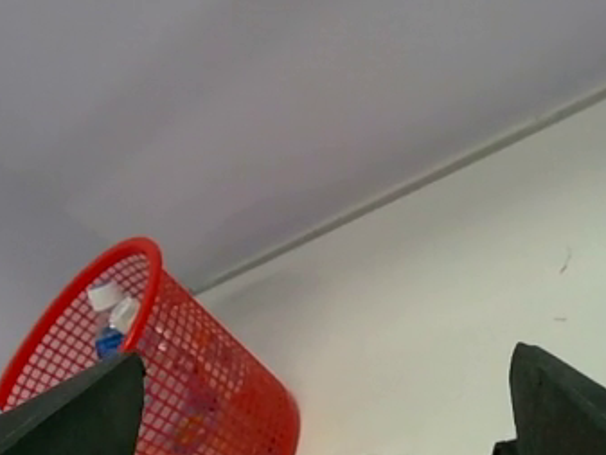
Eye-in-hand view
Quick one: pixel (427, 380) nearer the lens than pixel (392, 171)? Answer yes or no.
Yes
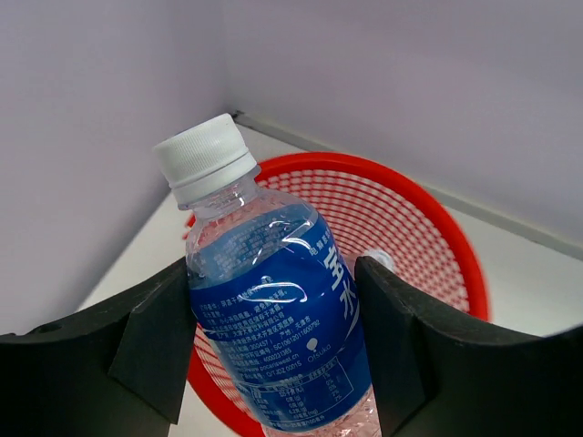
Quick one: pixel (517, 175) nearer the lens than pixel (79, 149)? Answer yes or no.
No
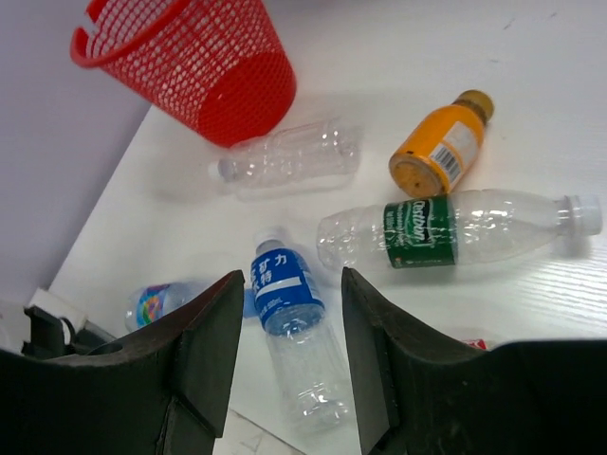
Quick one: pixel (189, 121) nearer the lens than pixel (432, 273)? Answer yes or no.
No
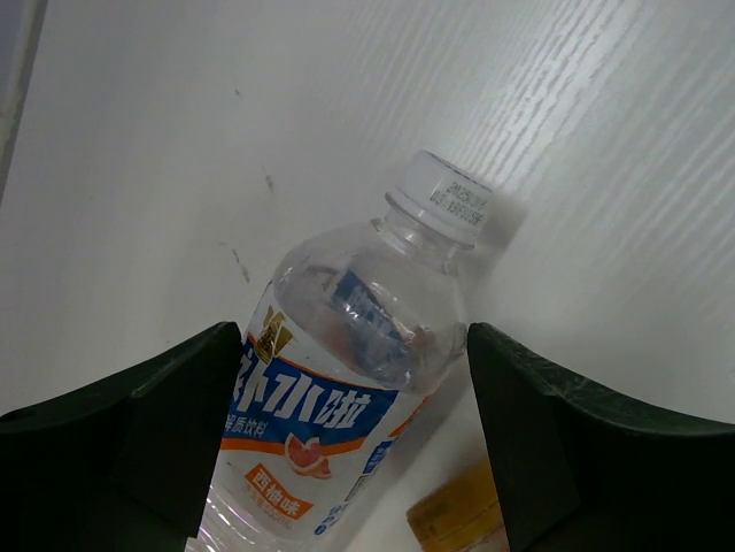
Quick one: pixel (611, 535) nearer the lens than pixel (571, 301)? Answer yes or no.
Yes
